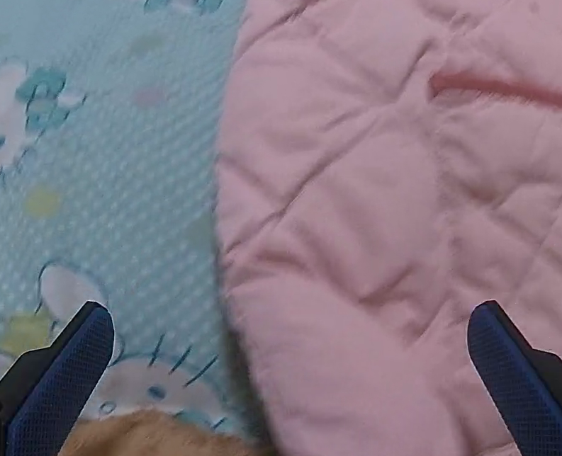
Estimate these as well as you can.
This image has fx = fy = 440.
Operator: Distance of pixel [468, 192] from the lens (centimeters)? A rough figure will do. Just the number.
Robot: 16
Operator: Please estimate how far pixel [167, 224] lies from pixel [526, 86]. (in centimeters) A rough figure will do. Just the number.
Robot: 17
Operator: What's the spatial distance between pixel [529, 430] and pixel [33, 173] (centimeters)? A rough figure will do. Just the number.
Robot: 21
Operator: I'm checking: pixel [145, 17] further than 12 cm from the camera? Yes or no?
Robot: Yes.
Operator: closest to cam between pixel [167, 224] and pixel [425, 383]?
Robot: pixel [425, 383]
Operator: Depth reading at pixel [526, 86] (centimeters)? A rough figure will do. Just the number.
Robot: 17
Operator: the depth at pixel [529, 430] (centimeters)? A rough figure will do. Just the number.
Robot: 7
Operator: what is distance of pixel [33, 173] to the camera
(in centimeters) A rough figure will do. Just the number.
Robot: 18
